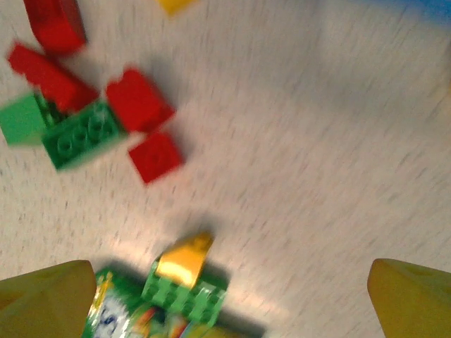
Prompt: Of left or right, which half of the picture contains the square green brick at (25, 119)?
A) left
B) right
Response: A)

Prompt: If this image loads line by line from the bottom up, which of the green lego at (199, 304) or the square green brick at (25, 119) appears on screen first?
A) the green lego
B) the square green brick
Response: A)

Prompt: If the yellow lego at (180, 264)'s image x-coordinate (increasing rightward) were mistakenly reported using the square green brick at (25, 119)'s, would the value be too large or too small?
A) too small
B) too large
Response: A)

